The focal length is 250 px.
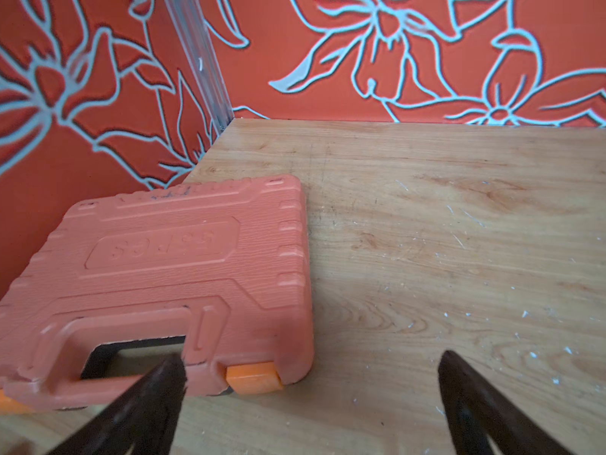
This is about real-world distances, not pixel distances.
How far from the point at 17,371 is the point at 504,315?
0.36m

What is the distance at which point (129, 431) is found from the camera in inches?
2.82

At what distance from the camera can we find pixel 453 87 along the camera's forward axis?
0.38 meters

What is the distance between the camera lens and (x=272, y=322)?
177 mm

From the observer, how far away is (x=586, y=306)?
0.687 ft

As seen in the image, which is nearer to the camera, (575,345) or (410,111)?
(575,345)

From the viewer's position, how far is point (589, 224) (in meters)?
0.26

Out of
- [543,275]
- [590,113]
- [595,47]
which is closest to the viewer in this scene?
[543,275]

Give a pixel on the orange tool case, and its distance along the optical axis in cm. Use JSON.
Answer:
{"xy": [177, 276], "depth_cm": 21.1}

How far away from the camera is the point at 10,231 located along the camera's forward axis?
0.24m

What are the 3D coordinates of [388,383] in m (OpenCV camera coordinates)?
(0.065, 0.111, 0.195)

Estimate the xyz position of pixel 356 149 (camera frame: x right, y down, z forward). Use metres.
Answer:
(0.085, -0.116, 0.399)

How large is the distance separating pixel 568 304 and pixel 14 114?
52.1cm

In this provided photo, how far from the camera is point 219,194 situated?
270mm

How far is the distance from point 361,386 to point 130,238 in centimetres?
23.8

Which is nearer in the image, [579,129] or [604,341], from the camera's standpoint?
[604,341]

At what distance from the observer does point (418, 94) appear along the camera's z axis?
0.40 metres

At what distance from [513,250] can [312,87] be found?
356 mm
